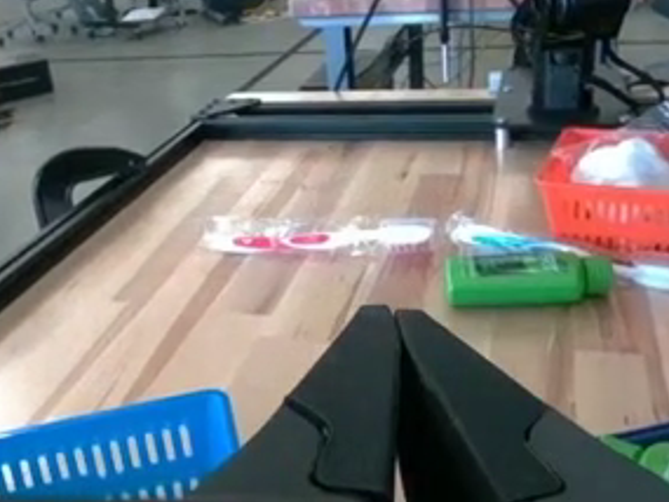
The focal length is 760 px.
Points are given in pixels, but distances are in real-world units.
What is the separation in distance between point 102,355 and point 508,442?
41.9 cm

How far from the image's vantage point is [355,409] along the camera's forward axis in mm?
74

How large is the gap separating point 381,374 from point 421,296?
40.8 centimetres

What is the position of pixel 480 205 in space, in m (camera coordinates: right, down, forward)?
(0.116, -0.037, 0.609)

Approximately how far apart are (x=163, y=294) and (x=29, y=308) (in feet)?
0.30

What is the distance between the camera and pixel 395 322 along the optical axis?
9.9 cm

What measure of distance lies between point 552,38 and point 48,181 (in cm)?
46.4

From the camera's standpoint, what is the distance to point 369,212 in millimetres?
613

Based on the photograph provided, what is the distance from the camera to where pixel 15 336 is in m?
0.48

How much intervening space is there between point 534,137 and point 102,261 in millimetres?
411

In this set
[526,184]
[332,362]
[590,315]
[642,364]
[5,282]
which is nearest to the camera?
[332,362]

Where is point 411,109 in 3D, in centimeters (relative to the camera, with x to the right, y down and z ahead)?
(8.2, -15.1, 80.4)

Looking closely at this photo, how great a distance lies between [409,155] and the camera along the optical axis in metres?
0.73

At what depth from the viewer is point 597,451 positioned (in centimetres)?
6.6

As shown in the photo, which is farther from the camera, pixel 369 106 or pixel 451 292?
pixel 369 106

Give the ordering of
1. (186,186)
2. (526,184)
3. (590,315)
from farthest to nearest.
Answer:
(186,186) → (526,184) → (590,315)

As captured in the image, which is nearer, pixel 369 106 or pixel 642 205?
pixel 642 205

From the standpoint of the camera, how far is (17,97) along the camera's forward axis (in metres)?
4.37

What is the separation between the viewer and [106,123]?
12.851 ft

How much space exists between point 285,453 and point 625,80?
77.3 cm

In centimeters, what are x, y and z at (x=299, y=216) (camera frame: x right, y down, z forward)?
(-2.9, -2.8, 61.6)

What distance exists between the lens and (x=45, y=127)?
155.33 inches

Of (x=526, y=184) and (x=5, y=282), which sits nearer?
(x=5, y=282)
